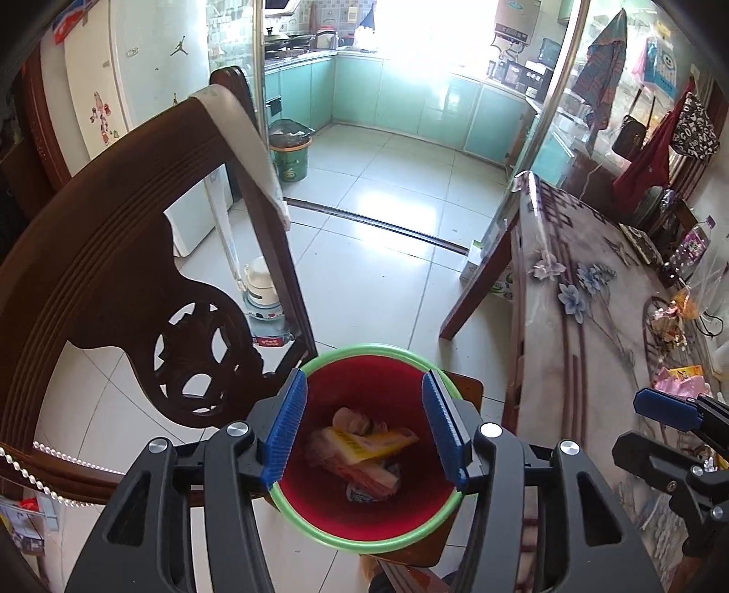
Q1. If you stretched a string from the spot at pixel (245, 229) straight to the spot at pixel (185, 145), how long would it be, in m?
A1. ~1.32 meters

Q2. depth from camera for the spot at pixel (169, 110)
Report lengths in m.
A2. ~0.16 meters

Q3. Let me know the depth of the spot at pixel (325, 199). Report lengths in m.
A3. ~1.56 meters

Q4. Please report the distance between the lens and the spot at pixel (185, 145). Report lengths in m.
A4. ~0.18 meters

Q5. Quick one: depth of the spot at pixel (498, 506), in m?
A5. ~0.05 meters

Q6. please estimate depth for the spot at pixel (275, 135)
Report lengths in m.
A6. ~1.40 meters

